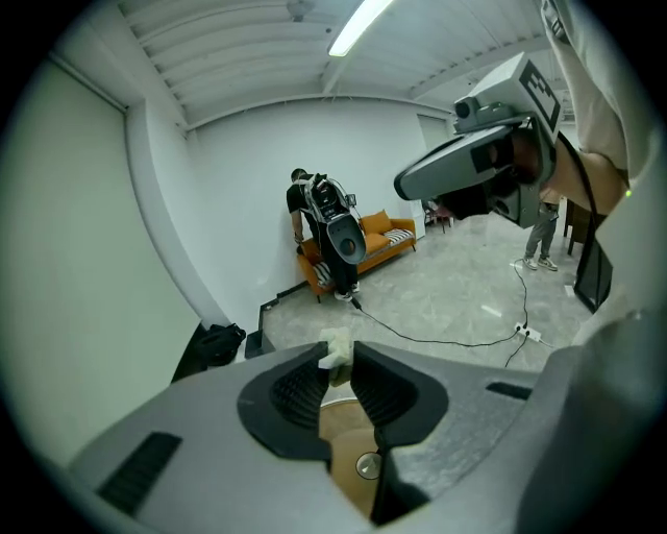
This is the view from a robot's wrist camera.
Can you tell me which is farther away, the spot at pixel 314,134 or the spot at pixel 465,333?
The spot at pixel 314,134.
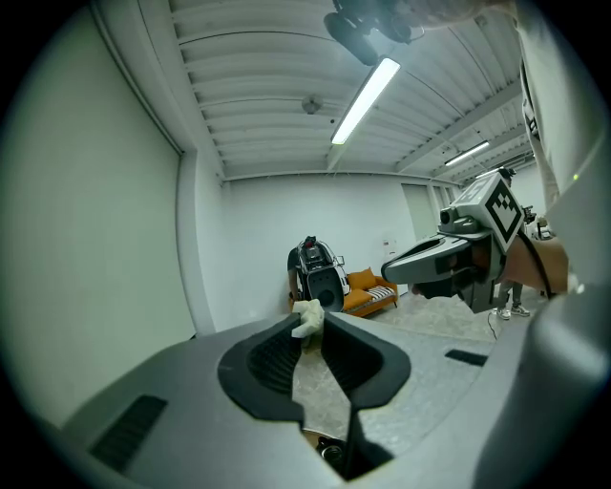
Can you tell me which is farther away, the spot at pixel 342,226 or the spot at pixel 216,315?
The spot at pixel 342,226.
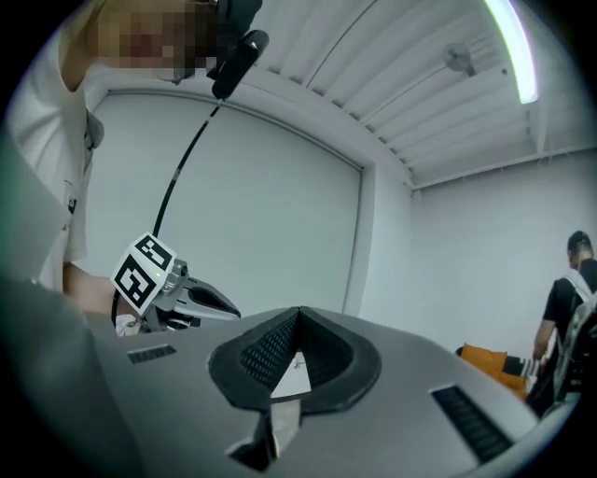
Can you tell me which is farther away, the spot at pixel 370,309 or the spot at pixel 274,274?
The spot at pixel 370,309.
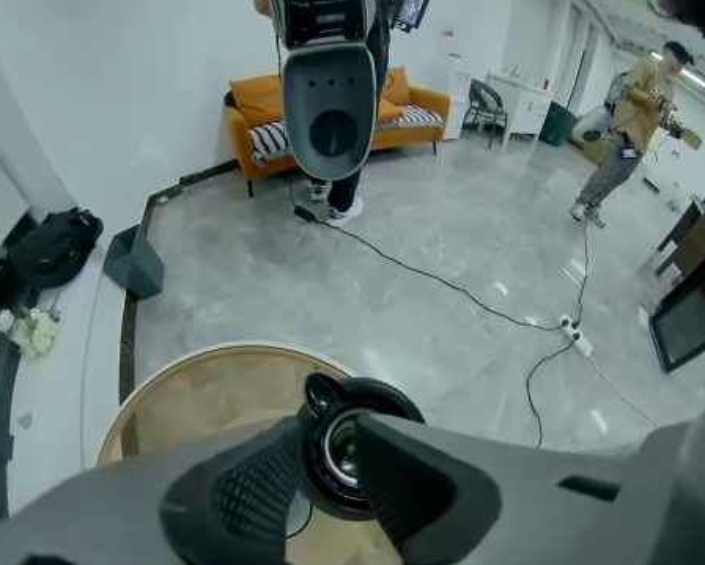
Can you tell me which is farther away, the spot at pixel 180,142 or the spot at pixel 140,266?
The spot at pixel 180,142.
